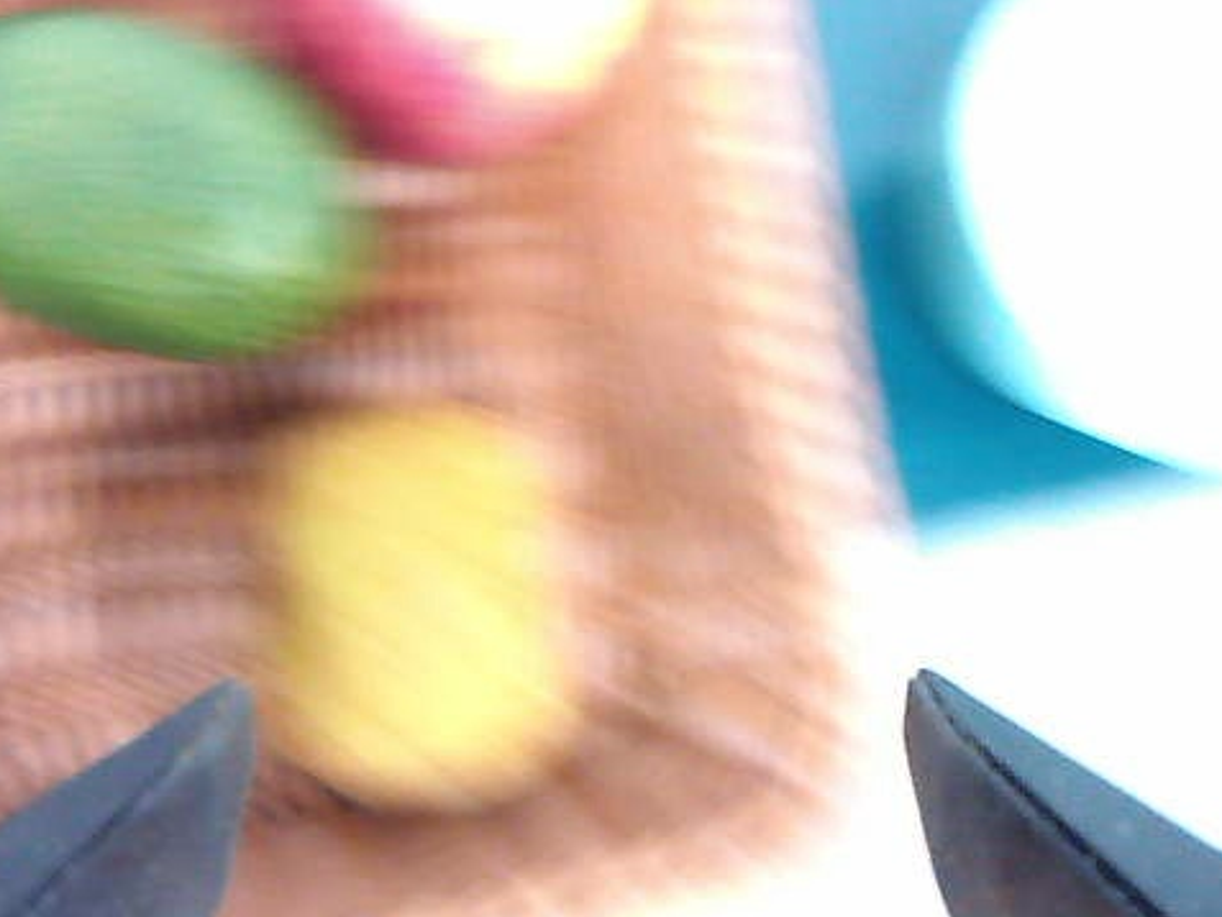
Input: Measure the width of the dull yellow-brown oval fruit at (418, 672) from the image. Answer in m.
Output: 0.048 m.
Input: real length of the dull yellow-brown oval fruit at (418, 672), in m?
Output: 0.075 m.
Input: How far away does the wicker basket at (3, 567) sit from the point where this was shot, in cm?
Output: 22.7 cm.
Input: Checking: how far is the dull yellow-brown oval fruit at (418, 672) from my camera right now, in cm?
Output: 19.9 cm.
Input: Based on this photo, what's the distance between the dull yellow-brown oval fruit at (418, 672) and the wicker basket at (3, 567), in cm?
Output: 9.0 cm.
